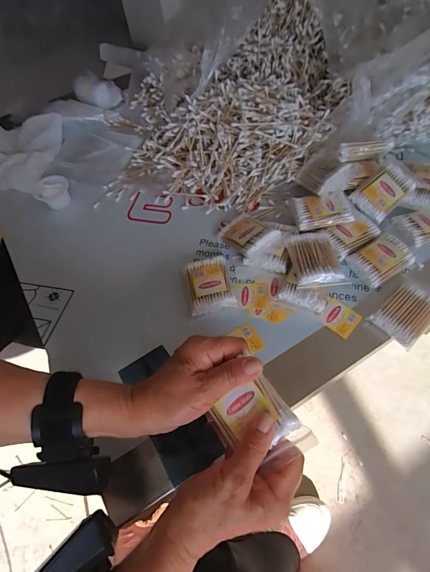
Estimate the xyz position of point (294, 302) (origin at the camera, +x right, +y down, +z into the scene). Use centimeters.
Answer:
(10.0, 2.2, 40.3)

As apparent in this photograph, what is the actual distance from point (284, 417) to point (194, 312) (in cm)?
18.5

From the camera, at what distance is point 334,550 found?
0.61 metres

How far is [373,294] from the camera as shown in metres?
0.41

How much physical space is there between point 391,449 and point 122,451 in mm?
647

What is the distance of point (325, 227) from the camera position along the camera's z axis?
17.56 inches

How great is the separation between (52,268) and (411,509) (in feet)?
2.76

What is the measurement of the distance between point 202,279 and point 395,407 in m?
0.63

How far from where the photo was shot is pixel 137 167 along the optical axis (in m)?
0.58

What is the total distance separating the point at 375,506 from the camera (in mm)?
640

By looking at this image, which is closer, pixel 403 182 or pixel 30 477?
pixel 30 477

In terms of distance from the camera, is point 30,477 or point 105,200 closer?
point 30,477

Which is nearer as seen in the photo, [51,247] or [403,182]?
[403,182]

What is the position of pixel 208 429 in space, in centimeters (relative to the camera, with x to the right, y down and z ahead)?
(-0.7, 15.6, 34.3)

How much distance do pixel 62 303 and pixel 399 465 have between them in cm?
75.4

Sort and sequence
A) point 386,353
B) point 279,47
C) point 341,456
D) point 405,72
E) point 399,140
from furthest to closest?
1. point 386,353
2. point 341,456
3. point 279,47
4. point 399,140
5. point 405,72

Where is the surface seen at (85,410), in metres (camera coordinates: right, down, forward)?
(-0.101, 0.098, 0.257)

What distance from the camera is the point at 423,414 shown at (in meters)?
0.73

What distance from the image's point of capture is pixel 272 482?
0.24m

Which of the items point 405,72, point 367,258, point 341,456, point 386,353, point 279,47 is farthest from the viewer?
point 386,353

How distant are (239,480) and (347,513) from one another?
0.60 meters

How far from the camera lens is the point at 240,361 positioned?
273 mm

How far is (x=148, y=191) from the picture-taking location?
1.797ft
